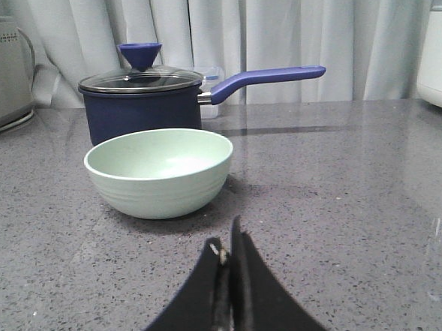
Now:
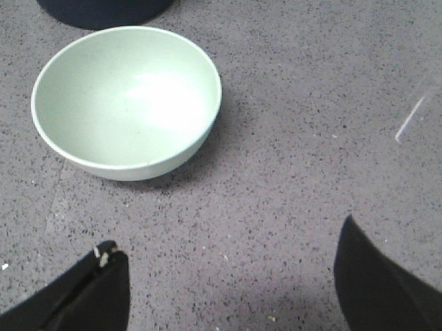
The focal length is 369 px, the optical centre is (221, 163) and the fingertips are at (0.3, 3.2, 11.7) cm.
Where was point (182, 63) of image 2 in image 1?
[203, 151]
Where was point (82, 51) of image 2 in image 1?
[125, 143]
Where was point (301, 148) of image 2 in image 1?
[309, 206]
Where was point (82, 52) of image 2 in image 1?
[125, 144]
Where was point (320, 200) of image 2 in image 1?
[333, 234]
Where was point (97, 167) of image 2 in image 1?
[135, 180]
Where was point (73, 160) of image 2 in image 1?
[115, 181]
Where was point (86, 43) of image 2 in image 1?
[128, 139]
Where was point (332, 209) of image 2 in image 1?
[347, 239]
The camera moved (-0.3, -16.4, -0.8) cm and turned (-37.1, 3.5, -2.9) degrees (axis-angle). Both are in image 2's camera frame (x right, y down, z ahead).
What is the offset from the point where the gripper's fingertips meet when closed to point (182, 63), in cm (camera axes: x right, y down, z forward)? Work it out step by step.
In image 1: (203, 151)
Lens distortion: small
Without the rotation = (203, 151) rotated by (37.1, -3.5, 2.9) degrees = (179, -138)
Shift in y = -138 - 63 = -201 px
Pixels from centre = -138 - 163 = -301 px
Depth = (focal length · move down - pixels from centre · move ahead) / shift = (369 · (-16.4) - (-301) · (-0.8)) / (-201) = (-6051.6 - 240.8) / (-201) = -6292.4 / (-201) = 31.3 cm
Right of the camera = (x - centre x) · depth / focal length = (182 - 221) · 31.3 / 369 = -3.3 cm
Down from the camera = (y - centre y) · depth / focal length = (63 - 163) · 31.3 / 369 = -8.5 cm
From the fingertips = (right, down, depth) - fingertips = (-3.3, -8.5, 31.3) - (0.3, 3.2, 11.7) = (-3.6, -11.7, 19.6) cm
Between the fingers? no
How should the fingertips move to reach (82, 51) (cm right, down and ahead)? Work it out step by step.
In image 1: (125, 143)
Lens distortion: small
Without the rotation = (125, 143) rotated by (37.1, -3.5, 2.9) degrees = (74, -161)
Shift in y = -161 - 51 = -212 px
Pixels from centre = -161 - 163 = -324 px
Depth = (focal length · move down - pixels from centre · move ahead) / shift = (369 · (-16.4) - (-324) · (-0.8)) / (-212) = (-6051.6 - 259.2) / (-212) = -6310.8 / (-212) = 29.8 cm
Right of the camera ≈ -11.1 cm
Down from the camera ≈ -8.9 cm
From the fingertips = (right, down, depth) - fingertips = (-11.1, -8.9, 29.8) - (0.3, 3.2, 11.7) = (-11.4, -12.1, 18.1) cm
Between the fingers? no
